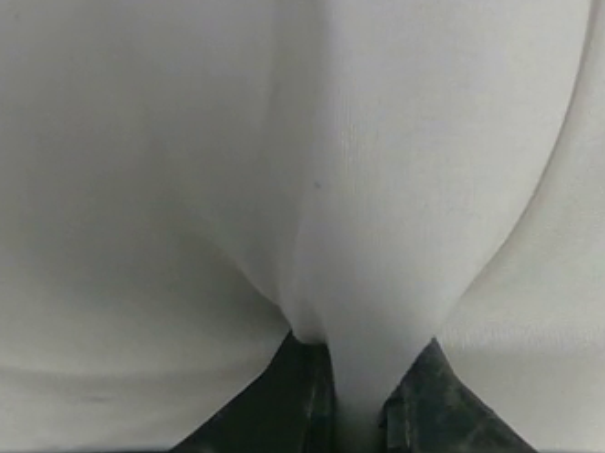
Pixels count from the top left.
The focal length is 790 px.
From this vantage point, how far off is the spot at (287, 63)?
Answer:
0.153 m, roughly.
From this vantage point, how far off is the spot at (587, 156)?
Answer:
0.182 m, roughly.
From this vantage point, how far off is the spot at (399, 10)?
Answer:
0.156 m, roughly.
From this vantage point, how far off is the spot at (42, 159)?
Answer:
0.154 m, roughly.
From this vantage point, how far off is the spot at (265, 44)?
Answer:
0.152 m, roughly.
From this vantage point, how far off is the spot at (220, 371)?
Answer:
0.160 m, roughly.
